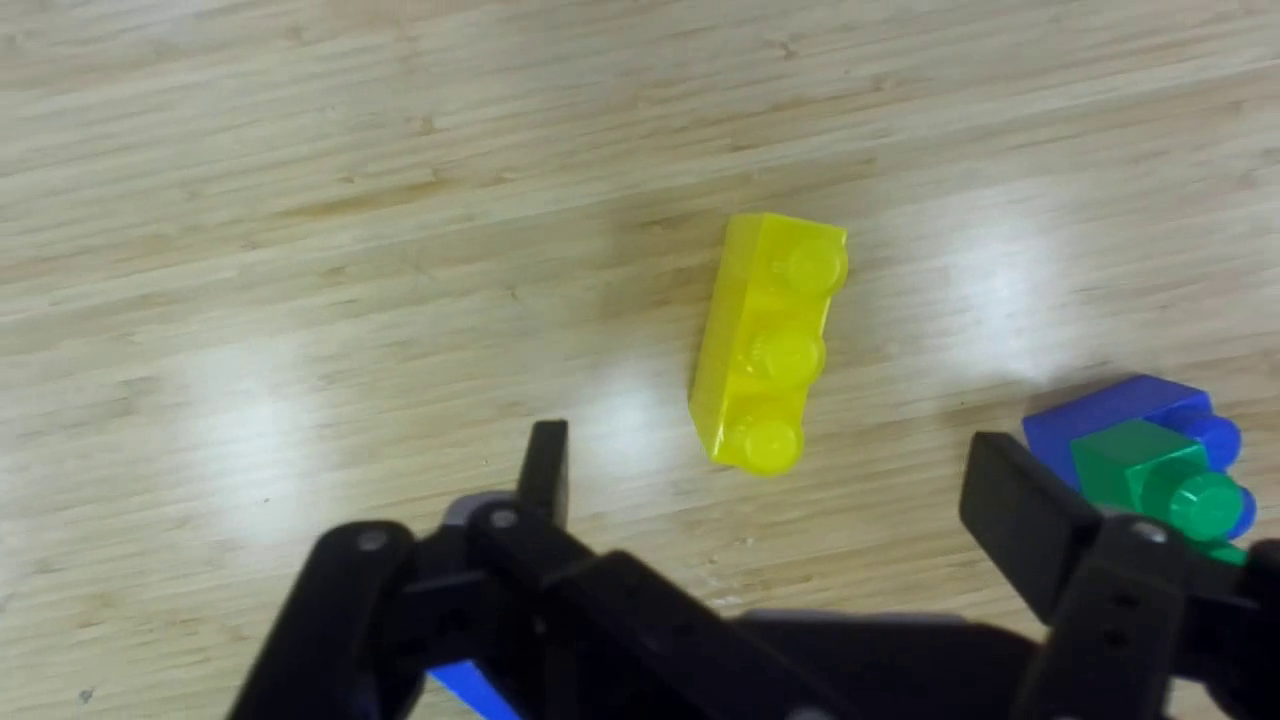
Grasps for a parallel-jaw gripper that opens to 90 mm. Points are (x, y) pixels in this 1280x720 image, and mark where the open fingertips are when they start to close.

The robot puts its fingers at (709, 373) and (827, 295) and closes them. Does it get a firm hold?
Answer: No

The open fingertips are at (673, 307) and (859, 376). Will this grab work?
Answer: Yes

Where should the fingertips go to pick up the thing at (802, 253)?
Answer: [[700, 320], [834, 349]]

